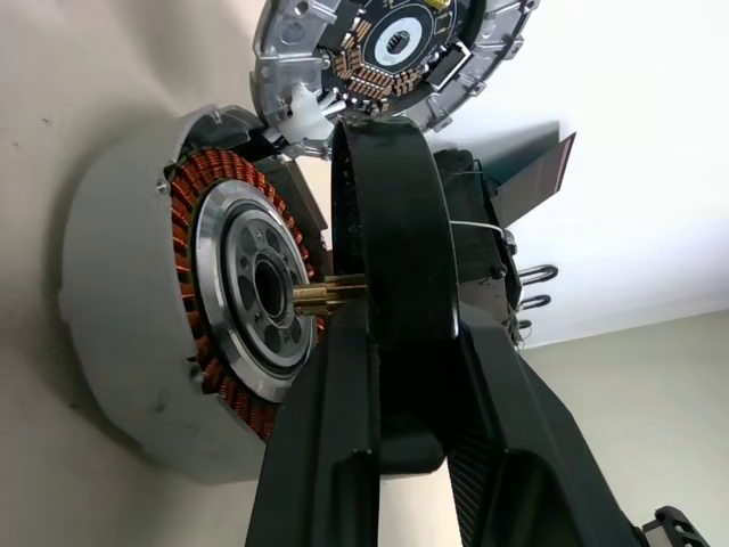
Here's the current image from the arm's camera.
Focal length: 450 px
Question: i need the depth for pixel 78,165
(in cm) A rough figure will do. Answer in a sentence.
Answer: By my estimate, pixel 78,165 is 10 cm from the camera.

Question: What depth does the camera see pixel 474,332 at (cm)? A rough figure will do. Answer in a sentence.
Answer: The camera is separated from pixel 474,332 by 7 cm.

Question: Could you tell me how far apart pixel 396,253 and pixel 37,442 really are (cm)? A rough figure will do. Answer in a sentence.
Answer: Taking depth into account, pixel 396,253 and pixel 37,442 are 7 cm apart.

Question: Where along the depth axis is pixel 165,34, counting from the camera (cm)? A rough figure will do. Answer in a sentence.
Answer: The camera's distance to pixel 165,34 comes out to 15 cm.

